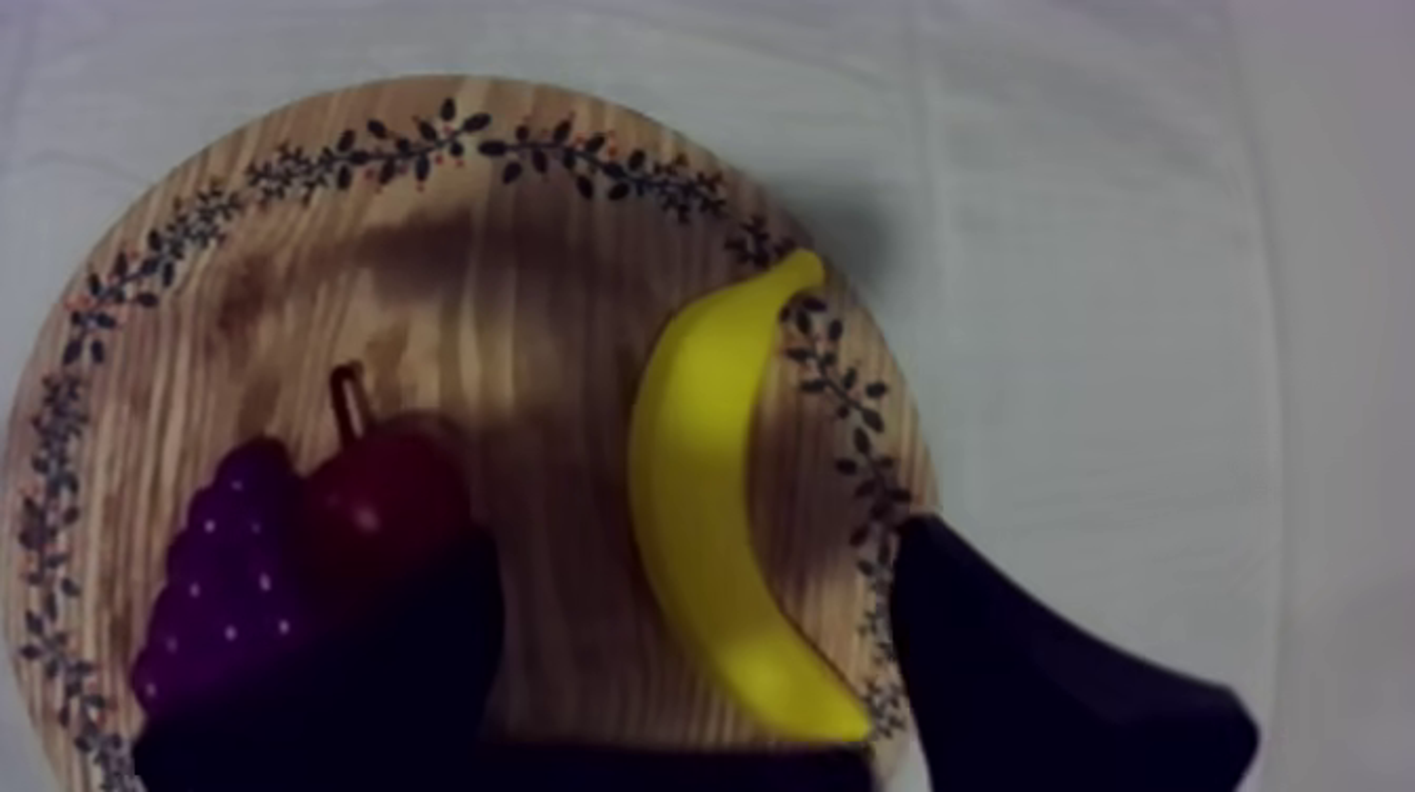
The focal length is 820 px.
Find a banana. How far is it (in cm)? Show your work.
Position in the image: (689, 424)
Endpoints: (716, 291), (761, 723)
Size in pixels = √((761 − 716)² + (723 − 291)²) = 434 px
Physical size ≈ 12.2 cm
Depth = focal length × physical size / size in pixels = 820 × 12.2 / 434 = 23.1 cm
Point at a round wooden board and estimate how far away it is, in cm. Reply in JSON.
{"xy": [460, 230], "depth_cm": 22.9}
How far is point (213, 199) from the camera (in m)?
0.205
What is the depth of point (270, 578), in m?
0.179
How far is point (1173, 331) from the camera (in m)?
0.303
